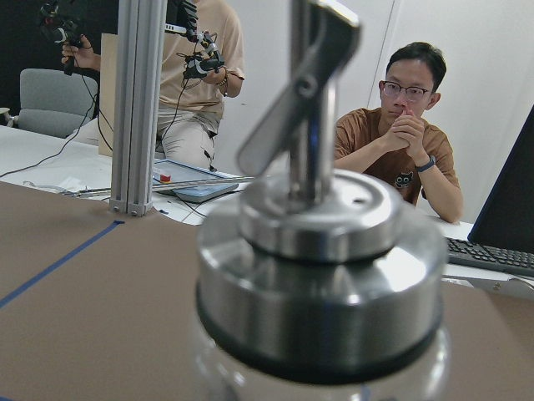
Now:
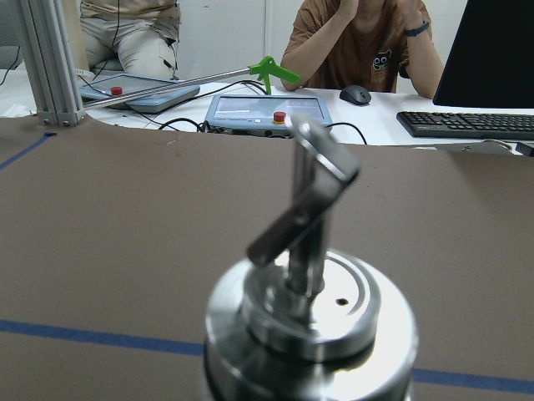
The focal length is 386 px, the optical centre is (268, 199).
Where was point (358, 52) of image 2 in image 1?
[385, 170]
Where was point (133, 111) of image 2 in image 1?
[177, 198]
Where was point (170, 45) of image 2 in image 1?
[211, 138]
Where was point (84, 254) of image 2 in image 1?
[163, 359]
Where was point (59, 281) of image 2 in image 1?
[143, 387]
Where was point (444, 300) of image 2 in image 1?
out of view
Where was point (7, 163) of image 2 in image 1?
[83, 247]
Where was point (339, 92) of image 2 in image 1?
hidden
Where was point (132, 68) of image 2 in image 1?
[174, 153]
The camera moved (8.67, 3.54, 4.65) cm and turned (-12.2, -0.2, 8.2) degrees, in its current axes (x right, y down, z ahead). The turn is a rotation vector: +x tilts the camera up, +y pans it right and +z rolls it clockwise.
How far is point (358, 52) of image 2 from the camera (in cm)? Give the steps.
Match in image 1: (385, 170)
Lens distortion: small
With the camera's turn undone = (385, 170) rotated by (12.2, 0.2, -8.2) degrees = (380, 67)
Shift in x = 380 - 358 = 22 px
Pixels from centre = 380 - 268 = 112 px
Depth = (focal length * move right - pixels from centre * move ahead) / shift = (386 * 8.67 - 112 * 4.65) / 22 = (3346.62 - 520.8) / 22 = 2825.82 / 22 = 128.4 cm
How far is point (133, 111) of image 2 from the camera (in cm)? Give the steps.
Match in image 1: (177, 198)
Lens distortion: small
With the camera's turn undone = (177, 198) rotated by (12.2, 0.2, -8.2) degrees = (171, 128)
Shift in x = 171 - 133 = 38 px
Pixels from centre = 171 - 268 = -97 px
Depth = (focal length * move right - pixels from centre * move ahead) / shift = (386 * 8.67 - (-97) * 4.65) / 38 = (3346.62 - (-451.05)) / 38 = 3797.67 / 38 = 99.9 cm
